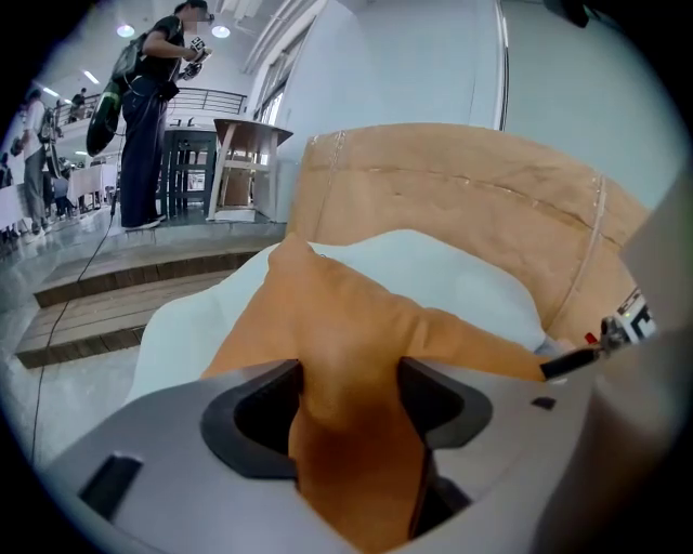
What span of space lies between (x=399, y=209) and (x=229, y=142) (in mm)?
1285

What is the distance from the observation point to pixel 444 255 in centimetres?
30.8

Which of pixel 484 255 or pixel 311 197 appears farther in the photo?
pixel 311 197

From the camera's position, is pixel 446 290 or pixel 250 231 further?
pixel 250 231

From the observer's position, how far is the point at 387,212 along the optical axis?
723 mm

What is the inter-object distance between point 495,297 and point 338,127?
1.34 m

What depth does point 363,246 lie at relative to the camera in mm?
341

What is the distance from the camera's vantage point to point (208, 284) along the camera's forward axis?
71.2 cm

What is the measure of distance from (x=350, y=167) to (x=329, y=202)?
246 millimetres

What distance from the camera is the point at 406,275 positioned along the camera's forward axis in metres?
0.30

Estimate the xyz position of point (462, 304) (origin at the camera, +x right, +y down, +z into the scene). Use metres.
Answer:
(0.226, 0.056, 0.282)

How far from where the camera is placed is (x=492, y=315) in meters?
0.26

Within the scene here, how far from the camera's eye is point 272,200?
1259 mm

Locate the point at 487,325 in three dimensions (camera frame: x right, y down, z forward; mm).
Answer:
(271, 95, 254)

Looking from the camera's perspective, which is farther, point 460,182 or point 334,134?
point 334,134

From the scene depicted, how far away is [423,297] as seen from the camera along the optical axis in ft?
0.95

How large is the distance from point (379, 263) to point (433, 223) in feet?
1.43
